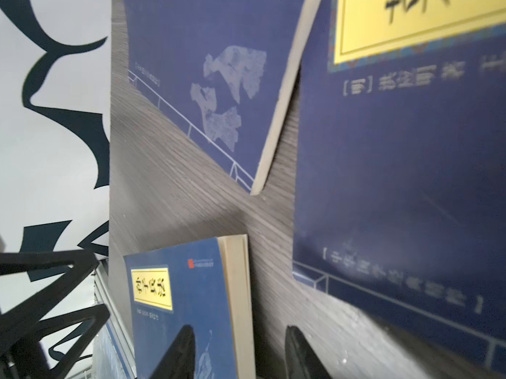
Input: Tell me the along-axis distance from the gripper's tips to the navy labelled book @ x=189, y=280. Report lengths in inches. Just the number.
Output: 2.4
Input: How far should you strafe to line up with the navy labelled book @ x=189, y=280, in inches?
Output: 1.3 to the left
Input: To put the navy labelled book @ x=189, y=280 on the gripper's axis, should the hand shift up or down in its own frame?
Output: down
